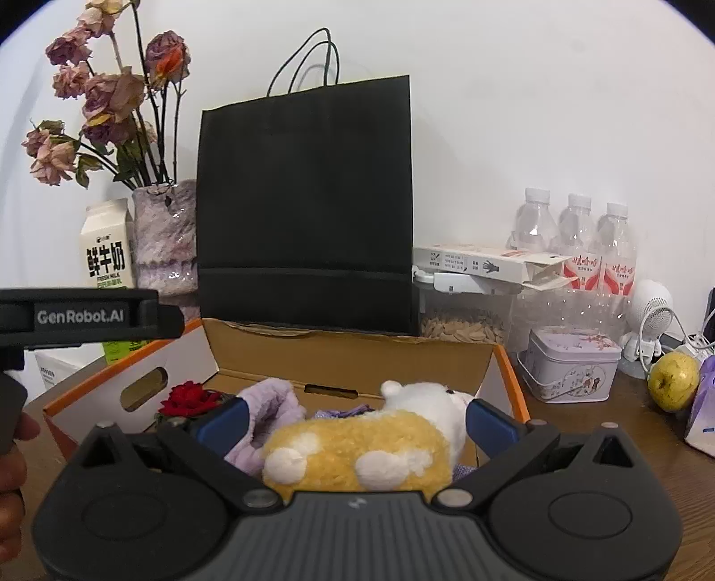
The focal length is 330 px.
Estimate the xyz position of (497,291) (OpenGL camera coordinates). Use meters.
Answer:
(0.137, 0.030, -0.307)

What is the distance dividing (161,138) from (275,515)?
421 millimetres

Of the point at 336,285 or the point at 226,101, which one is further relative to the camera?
the point at 226,101

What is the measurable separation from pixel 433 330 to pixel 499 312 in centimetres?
7.4

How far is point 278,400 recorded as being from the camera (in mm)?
245

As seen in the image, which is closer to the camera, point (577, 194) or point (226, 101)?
point (577, 194)

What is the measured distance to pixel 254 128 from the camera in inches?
12.07

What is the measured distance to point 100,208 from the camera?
349 millimetres

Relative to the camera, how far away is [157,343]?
294 millimetres

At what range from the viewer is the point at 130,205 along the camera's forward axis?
36.9 cm

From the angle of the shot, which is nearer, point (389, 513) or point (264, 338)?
point (389, 513)

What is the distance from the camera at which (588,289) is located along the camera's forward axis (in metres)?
0.344

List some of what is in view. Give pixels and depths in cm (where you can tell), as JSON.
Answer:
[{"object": "seed jar", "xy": [465, 322], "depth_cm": 34.6}, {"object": "pear", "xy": [673, 380]}, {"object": "yellow-and-white plush toy", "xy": [371, 447], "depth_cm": 14.2}, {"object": "lilac fuzzy cloth", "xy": [273, 407], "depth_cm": 23.6}, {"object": "tin", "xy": [572, 371], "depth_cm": 29.4}, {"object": "orange-edged cardboard box", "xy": [505, 380], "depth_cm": 23.6}]

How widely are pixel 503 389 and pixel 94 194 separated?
2.596 feet

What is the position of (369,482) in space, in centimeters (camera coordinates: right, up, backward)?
(0.5, -6.9, -13.1)

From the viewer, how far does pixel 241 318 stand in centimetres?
37.7

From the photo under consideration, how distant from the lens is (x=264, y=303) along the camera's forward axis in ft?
1.196

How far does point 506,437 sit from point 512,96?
0.436 metres
